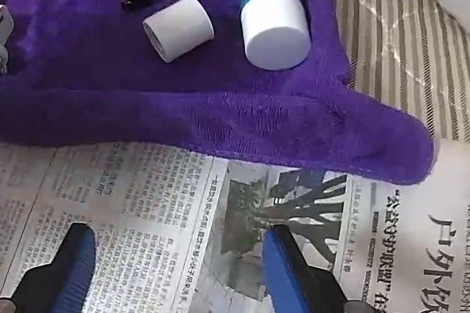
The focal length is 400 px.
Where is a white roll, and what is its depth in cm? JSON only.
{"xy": [179, 27], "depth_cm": 20.9}
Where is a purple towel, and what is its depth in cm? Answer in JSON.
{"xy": [87, 76], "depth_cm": 23.5}
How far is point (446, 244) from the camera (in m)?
0.15
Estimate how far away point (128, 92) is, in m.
0.18
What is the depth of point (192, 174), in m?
0.19
